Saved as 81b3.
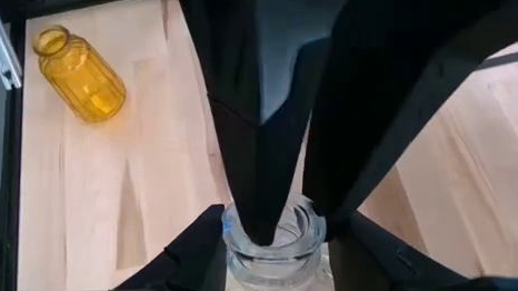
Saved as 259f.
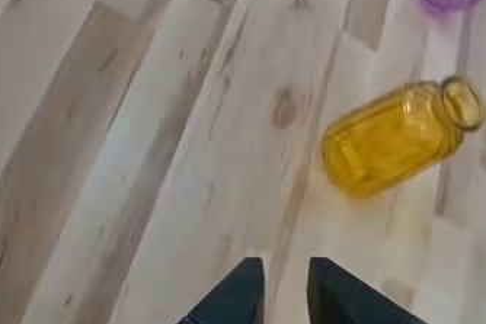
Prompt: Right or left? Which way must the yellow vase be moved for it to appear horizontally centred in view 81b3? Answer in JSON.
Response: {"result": "right"}

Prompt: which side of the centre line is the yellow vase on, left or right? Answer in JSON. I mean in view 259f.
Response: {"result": "right"}

